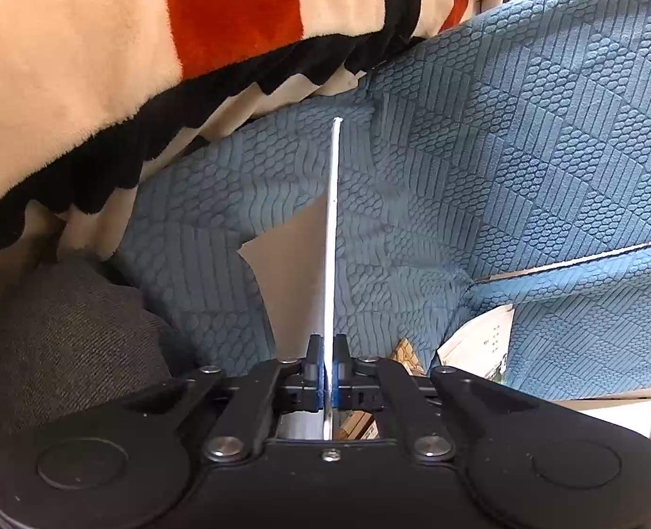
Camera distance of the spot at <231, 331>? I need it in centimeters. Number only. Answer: 27.1
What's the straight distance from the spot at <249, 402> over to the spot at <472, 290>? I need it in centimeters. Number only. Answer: 52.3
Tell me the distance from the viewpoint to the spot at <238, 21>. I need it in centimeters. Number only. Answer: 14.7
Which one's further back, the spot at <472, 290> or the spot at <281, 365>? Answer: spot at <472, 290>
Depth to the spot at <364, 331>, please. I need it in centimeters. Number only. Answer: 37.3
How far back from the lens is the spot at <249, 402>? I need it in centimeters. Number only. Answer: 7.5
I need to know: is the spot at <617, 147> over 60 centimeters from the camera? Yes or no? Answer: no
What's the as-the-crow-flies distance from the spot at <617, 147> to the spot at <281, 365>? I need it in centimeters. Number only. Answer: 45.2
